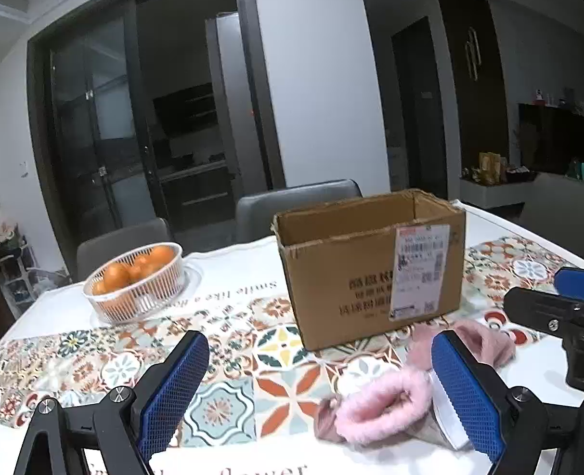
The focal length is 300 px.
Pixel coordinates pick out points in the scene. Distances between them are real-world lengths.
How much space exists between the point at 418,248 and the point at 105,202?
1831 millimetres

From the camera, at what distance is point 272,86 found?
1371 millimetres

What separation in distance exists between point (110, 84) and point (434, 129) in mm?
2917

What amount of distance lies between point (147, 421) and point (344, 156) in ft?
5.150

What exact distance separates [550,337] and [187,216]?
353.0 centimetres

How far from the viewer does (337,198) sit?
2.666 ft

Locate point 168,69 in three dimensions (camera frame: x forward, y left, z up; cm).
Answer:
(294.6, 152.9, 203.1)

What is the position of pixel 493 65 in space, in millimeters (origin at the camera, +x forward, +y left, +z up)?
(1996, -1873, 1700)

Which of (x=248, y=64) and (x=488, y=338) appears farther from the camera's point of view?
(x=248, y=64)

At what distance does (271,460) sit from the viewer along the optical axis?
0.224m

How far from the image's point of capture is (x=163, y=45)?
2.511 metres

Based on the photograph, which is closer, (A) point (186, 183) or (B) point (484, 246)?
(B) point (484, 246)

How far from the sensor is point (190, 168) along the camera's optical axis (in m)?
3.318

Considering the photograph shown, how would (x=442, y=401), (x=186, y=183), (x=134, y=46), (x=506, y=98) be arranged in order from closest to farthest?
(x=442, y=401)
(x=134, y=46)
(x=506, y=98)
(x=186, y=183)

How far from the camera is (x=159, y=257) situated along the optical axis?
0.617m

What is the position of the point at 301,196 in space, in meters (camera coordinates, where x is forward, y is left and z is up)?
(0.820, -0.026, 0.113)

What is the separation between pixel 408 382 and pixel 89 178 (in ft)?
6.415

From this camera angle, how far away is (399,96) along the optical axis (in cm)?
325.9

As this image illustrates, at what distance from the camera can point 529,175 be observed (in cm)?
206.1

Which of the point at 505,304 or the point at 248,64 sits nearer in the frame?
the point at 505,304

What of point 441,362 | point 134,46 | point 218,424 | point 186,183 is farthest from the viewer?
point 186,183

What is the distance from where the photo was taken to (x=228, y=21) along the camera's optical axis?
1.371 metres

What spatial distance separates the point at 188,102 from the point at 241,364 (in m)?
3.574
